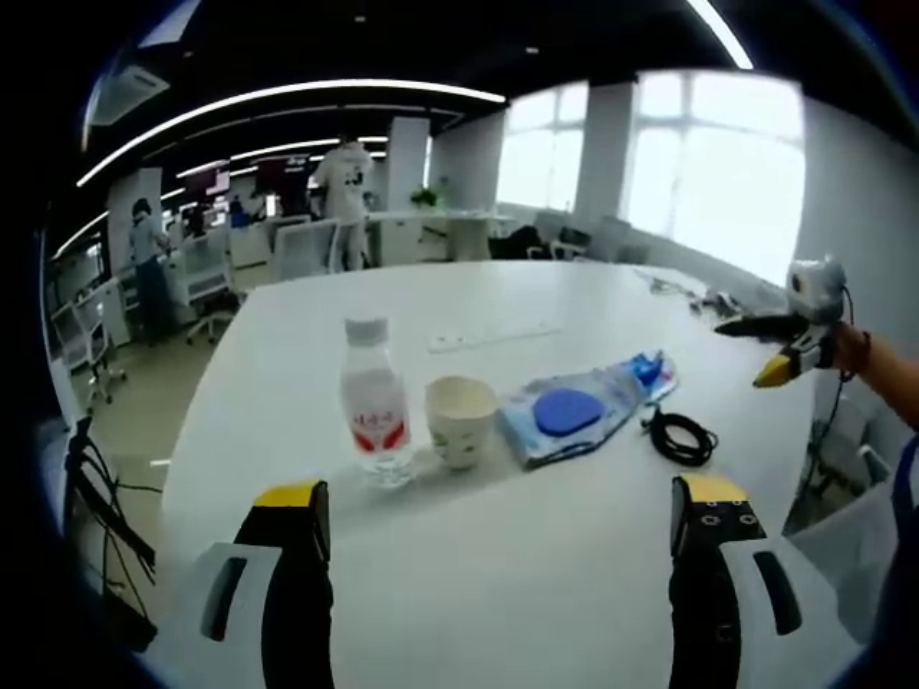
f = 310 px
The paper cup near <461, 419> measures six centimetres across.
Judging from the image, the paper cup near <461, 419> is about ten centimetres long.
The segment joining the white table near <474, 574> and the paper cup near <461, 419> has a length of fourteen centimetres.
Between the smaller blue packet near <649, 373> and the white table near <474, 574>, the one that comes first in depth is the white table.
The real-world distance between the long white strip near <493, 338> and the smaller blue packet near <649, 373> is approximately thirty centimetres.
